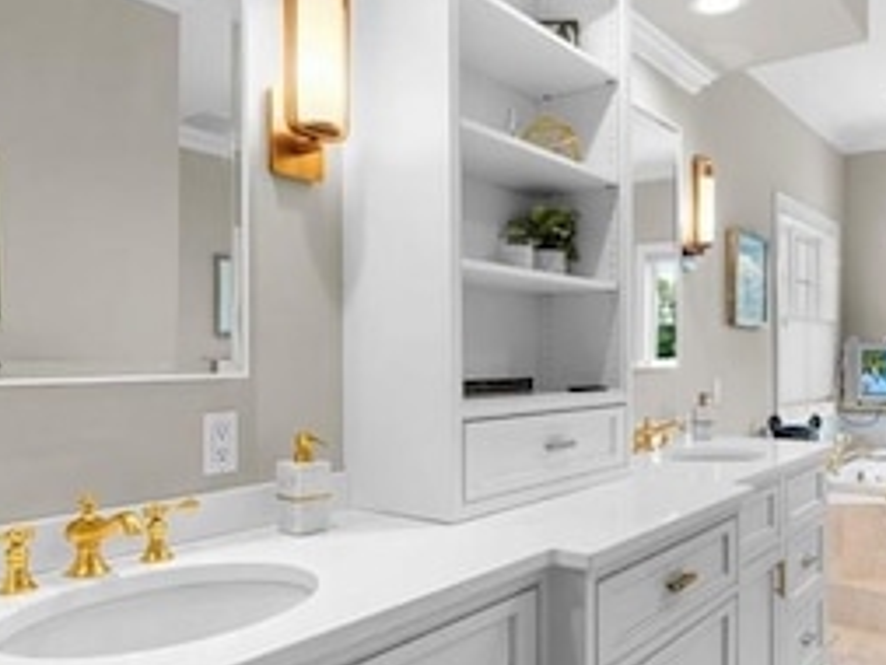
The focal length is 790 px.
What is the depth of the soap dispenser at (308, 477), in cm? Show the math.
Opposite edges: (307, 430), (303, 535)
Physical size ≈ 19.6 cm
Apparent size = √((307 - 303)² + (535 - 430)²) = 105 px
Distance from the camera = focal length · physical size / apparent size = 790 · 19.6 / 105 = 147.5 cm
